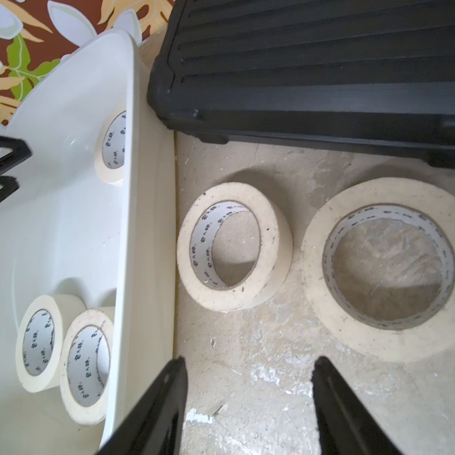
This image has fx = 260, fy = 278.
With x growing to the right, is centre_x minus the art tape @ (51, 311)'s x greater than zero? Yes.
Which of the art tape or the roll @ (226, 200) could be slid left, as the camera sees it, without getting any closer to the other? The art tape.
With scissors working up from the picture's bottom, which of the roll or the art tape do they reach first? The art tape.
